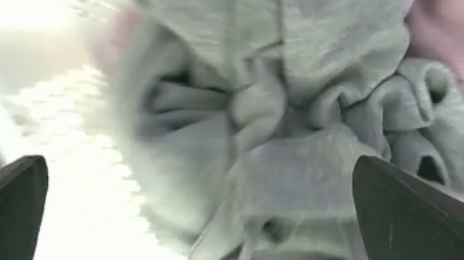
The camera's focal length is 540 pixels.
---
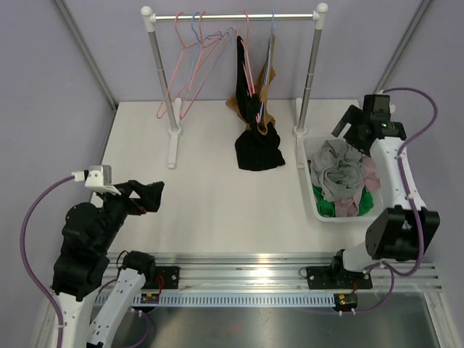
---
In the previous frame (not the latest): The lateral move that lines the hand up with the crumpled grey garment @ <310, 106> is 1.8 inches to the right.
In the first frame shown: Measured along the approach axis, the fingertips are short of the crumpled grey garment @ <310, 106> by 2.4 inches.
